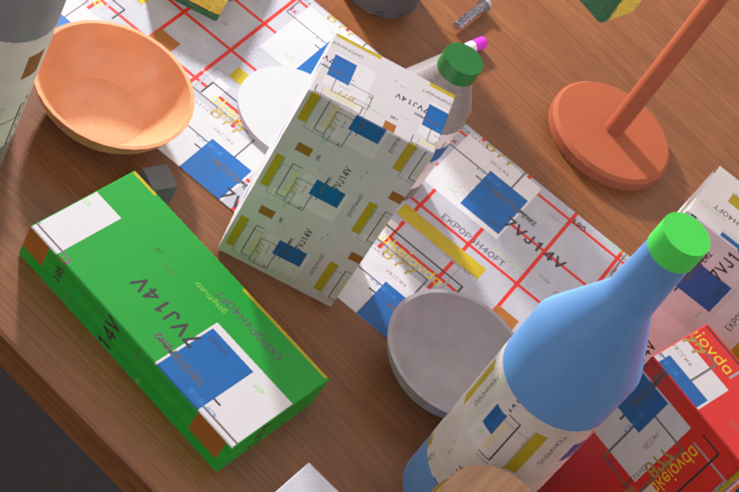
Has the bottle at (561, 369) got more than 81 cm of space between it and the camera? Write 1 for yes and 0 for no.
1
How much distance lies between the spot at (306, 382) and the bowl at (443, 345), point to point? Give it in cm.
about 14.0 cm
Does the cube at (160, 181) appear closer to the camera than the bolt at (473, 14) in this picture? Write 1 for yes and 0 for no.
1
how much further is the spot at (373, 2) than the spot at (249, 332) from the cam
Give it in cm.
about 26.9 cm
Estimate depth: the bowl at (443, 345). Give it in cm.
about 126.4 cm
Estimate the true distance between the cube at (160, 181) and the bottle at (561, 369). Give it in cm.
about 34.2 cm
Camera-to-spot at (360, 46) range? Give it in cm.
about 115.7 cm
